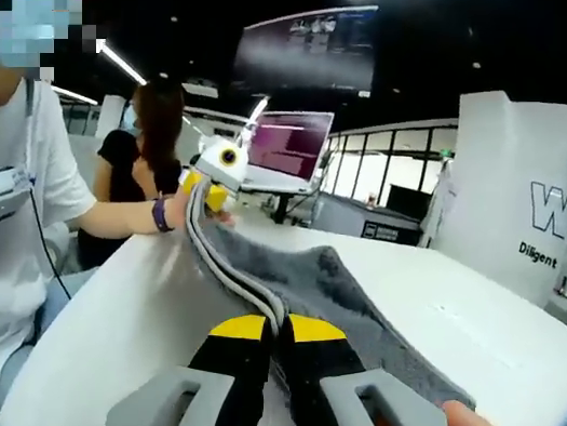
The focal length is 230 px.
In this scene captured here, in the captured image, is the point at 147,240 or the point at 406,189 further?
the point at 406,189

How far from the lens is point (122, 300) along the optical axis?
0.198 m

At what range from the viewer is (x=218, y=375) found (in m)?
0.057

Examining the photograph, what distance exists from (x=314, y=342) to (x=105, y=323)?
20.7 cm

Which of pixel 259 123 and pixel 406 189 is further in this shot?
pixel 406 189

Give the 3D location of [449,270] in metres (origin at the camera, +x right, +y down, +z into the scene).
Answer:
(0.619, 0.214, 0.664)

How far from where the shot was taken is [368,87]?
52.4cm

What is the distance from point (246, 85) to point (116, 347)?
91.3cm

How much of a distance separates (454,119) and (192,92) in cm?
524.6

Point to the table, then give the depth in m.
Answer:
(119,341), 0.143 m

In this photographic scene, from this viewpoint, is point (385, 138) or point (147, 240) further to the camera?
point (385, 138)

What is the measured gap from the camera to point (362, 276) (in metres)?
0.464

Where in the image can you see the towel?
[329, 293]

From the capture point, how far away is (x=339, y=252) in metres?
0.606

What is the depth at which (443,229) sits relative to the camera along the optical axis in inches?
88.82

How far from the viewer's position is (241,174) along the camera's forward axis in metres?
0.354

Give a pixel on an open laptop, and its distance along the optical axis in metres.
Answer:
(286, 151), 0.748 metres

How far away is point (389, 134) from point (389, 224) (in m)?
2.966

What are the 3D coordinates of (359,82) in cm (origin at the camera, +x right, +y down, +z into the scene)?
(21.4, -36.0, 53.8)

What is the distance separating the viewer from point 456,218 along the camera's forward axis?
2.111 metres
